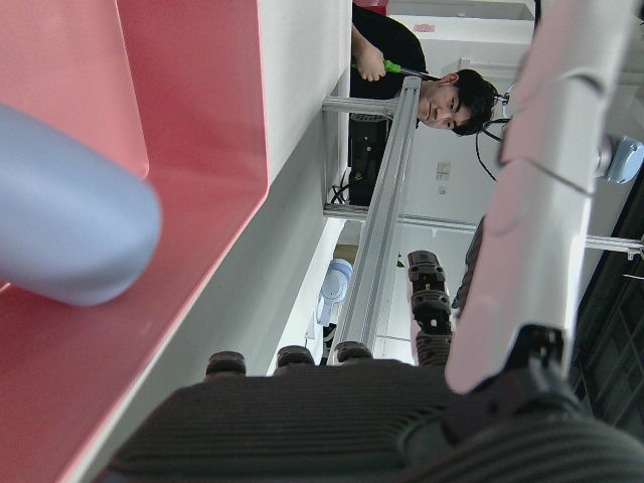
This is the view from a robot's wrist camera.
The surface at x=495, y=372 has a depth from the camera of 8.9 cm.
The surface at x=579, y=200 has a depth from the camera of 9.6 cm.
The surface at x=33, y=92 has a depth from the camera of 29.8 cm.
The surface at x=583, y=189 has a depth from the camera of 9.8 cm.
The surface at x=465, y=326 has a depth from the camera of 9.7 cm.
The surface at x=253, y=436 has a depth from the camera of 9.1 cm.
